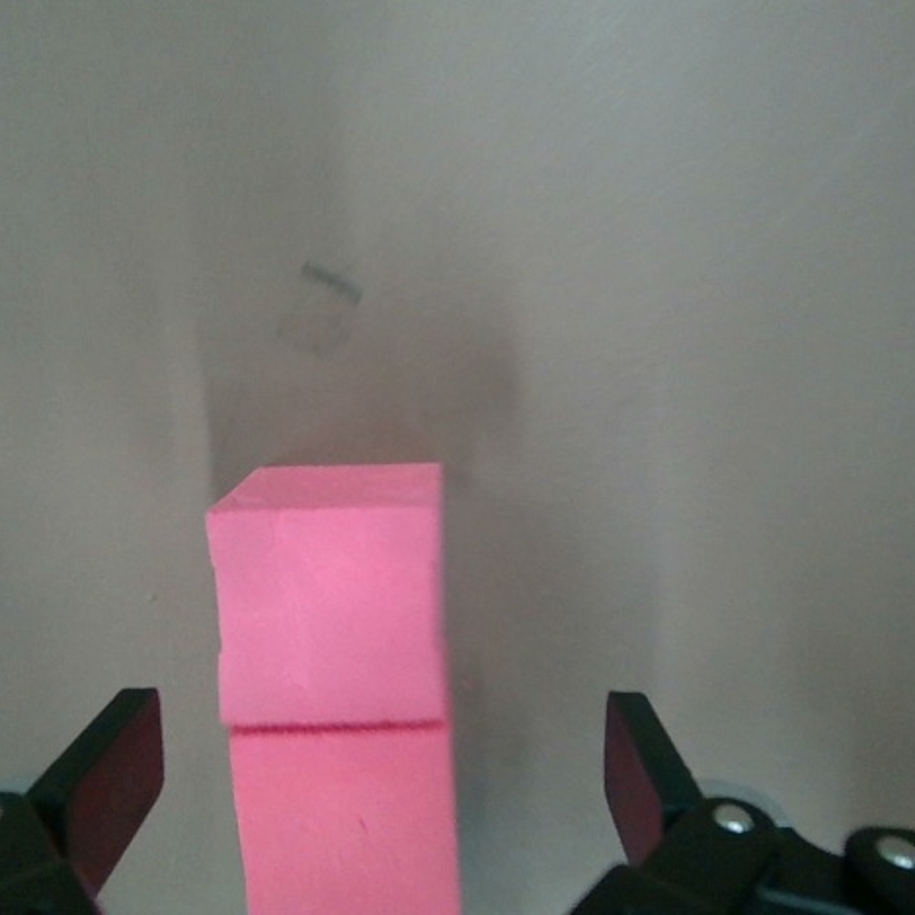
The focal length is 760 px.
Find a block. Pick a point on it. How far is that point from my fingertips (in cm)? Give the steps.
Where the fingertips would meet: at (384, 741), depth: about 16.4 cm
Block: at (328, 553), depth: about 17.0 cm
Forward = object depth - fingertip depth = 17.0 - 16.4 = 0.6 cm
Right of the fingertips: about -1.3 cm
Down from the fingertips: about -4.0 cm
Distance = sqrt(forward^2 + right^2 + down^2) = sqrt(0.6^2 + (-1.3)^2 + (-4.0)^2) = 4.2 cm
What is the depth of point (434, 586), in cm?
17.3
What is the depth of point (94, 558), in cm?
24.8
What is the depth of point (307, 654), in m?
0.17
